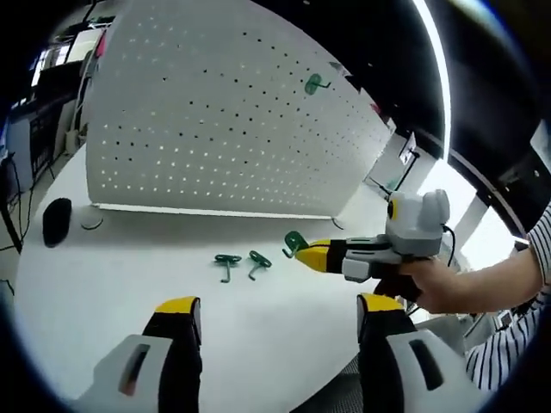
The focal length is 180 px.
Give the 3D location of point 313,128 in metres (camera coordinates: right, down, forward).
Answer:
(0.075, -0.171, 0.339)

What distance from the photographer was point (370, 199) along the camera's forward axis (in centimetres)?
134.0

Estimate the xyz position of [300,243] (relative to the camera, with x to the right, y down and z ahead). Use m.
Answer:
(0.030, 0.039, 0.227)

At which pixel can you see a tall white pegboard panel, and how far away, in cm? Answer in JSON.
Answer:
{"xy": [216, 120], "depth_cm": 24.6}

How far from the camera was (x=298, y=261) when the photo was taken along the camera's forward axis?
0.37 m

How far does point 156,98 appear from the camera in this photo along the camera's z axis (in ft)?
0.57

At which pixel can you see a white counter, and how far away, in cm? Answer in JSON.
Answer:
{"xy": [129, 258], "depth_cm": 19.6}

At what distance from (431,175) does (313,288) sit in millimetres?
5434

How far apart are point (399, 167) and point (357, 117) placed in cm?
494.8

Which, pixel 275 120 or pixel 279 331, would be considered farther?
pixel 275 120

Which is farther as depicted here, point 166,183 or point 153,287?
point 166,183

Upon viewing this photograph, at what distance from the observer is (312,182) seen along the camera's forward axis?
0.45 metres

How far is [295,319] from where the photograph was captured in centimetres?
25.1

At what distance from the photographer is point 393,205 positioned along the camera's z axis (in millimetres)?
176

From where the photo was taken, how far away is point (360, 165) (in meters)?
0.50

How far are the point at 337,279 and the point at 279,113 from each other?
1.186 ft

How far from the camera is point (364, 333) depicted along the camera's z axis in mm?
74

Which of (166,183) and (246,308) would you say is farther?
(166,183)

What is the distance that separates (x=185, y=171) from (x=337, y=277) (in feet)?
1.24
